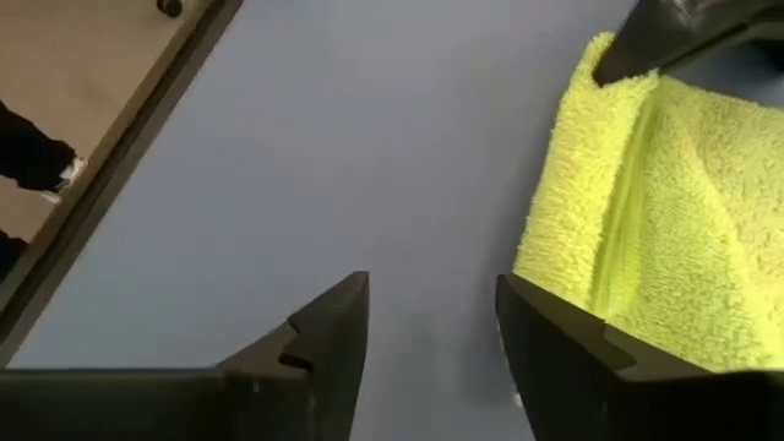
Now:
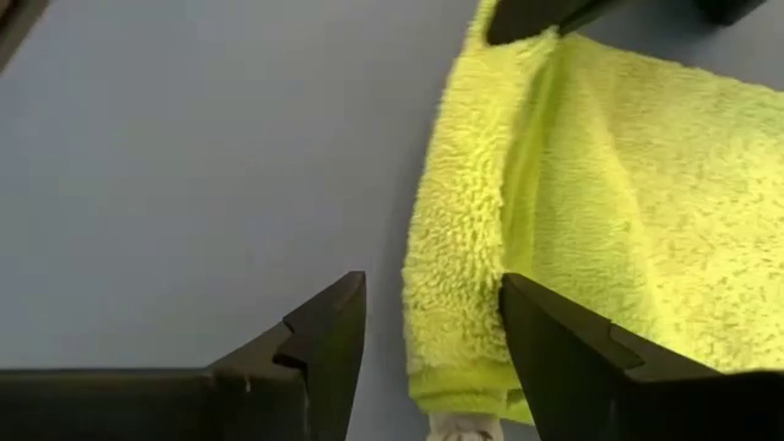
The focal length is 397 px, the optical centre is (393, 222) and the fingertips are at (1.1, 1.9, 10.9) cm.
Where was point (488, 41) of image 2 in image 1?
[594, 78]
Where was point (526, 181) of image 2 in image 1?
[630, 198]
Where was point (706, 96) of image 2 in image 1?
[780, 132]
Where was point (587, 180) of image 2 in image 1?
[685, 198]
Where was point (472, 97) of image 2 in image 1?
[586, 125]
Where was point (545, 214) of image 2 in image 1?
[647, 226]
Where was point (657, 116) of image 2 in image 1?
[738, 148]
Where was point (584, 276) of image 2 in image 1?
[687, 279]
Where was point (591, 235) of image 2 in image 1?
[691, 245]
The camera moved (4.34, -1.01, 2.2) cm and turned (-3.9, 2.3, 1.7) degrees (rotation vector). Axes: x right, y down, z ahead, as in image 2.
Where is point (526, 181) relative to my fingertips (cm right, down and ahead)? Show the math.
In image 1: (630, 198)
Lens distortion: small
Without the rotation = (630, 198) rotated by (3.9, -2.3, -1.7) degrees = (609, 165)
Disparity in x = 609 - 526 = 83 px
Pixels from centre = 609 - 393 = 216 px
Depth = (focal length * move right - pixels from centre * move ahead) / disparity = (397 * 4.34 - 216 * 2.2) / 83 = (1722.98 - 475.2) / 83 = 1247.78 / 83 = 15.0 cm
Right of the camera = (x - centre x) * depth / focal length = (526 - 393) * 15.0 / 397 = 5.0 cm
Down from the camera = (y - centre y) * depth / focal length = (181 - 222) * 15.0 / 397 = -1.5 cm
Offset = (right, down, depth) - fingertips = (5.0, -1.5, 15.0) - (1.1, 1.9, 10.9) = (3.9, -3.4, 4.1) cm
If I closed now, would that point be between the fingertips? no
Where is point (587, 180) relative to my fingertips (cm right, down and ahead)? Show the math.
In image 1: (685, 198)
Lens distortion: small
Without the rotation = (685, 198) rotated by (3.9, -2.3, -1.7) degrees = (662, 164)
Disparity in x = 662 - 587 = 75 px
Pixels from centre = 662 - 393 = 269 px
Depth = (focal length * move right - pixels from centre * move ahead) / disparity = (397 * 4.34 - 269 * 2.2) / 75 = (1722.98 - 591.8) / 75 = 1131.18 / 75 = 15.1 cm
Right of the camera = (x - centre x) * depth / focal length = (587 - 393) * 15.1 / 397 = 7.4 cm
Down from the camera = (y - centre y) * depth / focal length = (180 - 222) * 15.1 / 397 = -1.6 cm
Offset = (right, down, depth) - fingertips = (7.4, -1.6, 15.1) - (1.1, 1.9, 10.9) = (6.3, -3.5, 4.2) cm
If I closed now, would that point be between the fingertips? no
